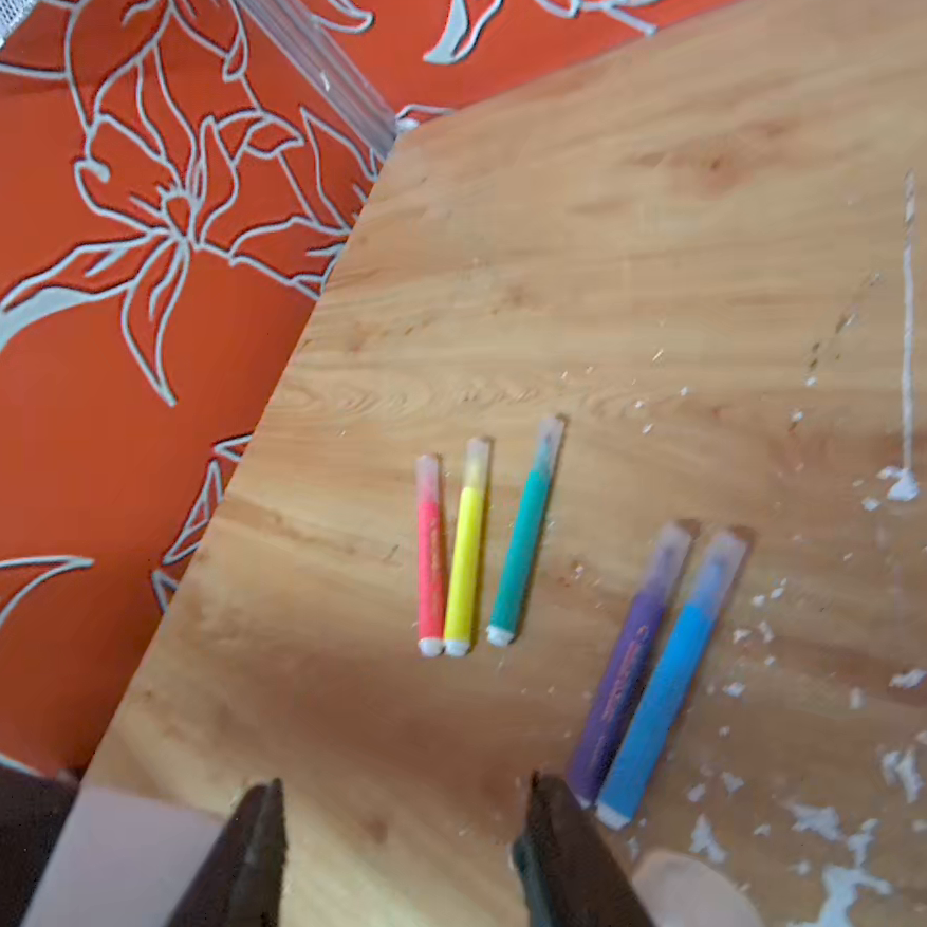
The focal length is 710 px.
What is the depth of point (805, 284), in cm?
38.6
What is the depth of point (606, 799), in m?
0.315
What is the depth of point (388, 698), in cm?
44.1
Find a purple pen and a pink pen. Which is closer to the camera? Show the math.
Purple pen: pixel (615, 697), depth ≈ 33.6 cm
Pink pen: pixel (425, 463), depth ≈ 51.3 cm
Depths: 33.6 < 51.3
Closer to the camera: purple pen
